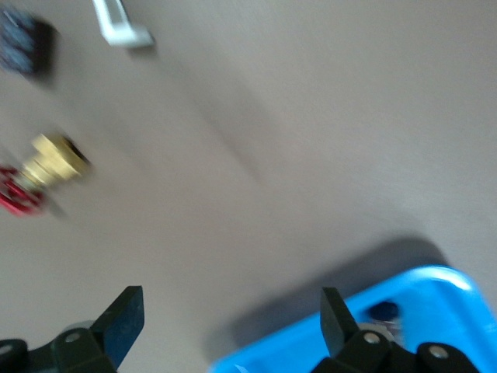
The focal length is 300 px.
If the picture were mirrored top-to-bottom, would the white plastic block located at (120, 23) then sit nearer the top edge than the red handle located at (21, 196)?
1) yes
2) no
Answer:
2
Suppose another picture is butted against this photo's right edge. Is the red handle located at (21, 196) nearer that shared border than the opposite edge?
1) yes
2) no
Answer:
2
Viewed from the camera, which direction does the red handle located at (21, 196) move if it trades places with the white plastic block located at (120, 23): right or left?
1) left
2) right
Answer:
2
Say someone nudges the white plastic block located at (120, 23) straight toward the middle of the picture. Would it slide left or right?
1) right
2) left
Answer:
1
